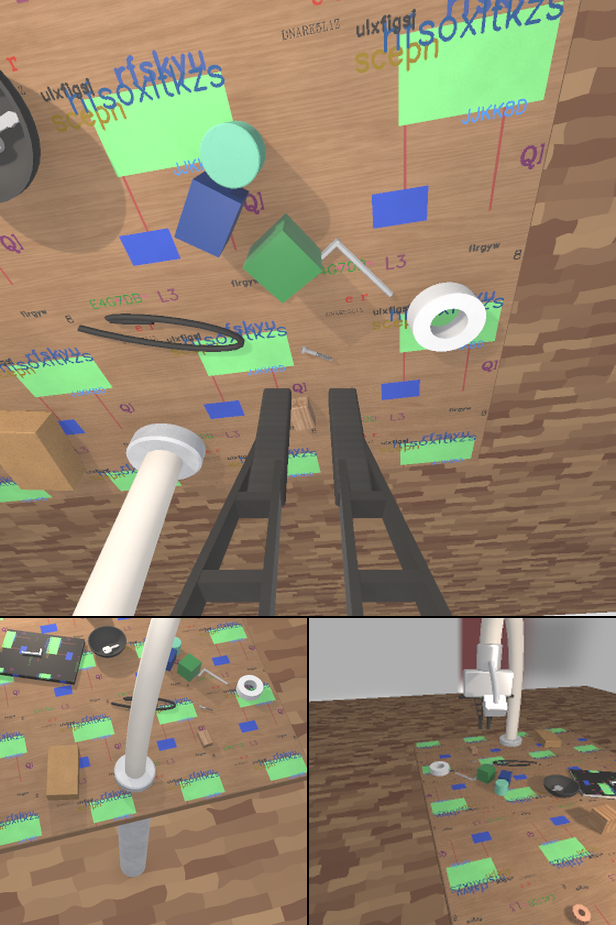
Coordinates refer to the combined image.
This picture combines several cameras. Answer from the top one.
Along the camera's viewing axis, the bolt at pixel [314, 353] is 31.0 cm out.
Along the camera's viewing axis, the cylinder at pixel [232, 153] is 18.9 cm out.
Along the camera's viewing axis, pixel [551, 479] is 179.5 cm out.
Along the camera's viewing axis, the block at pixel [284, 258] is 21.9 cm out.
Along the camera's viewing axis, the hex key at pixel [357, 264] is 25.9 cm out.
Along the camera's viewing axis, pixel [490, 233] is 25.1 cm out.
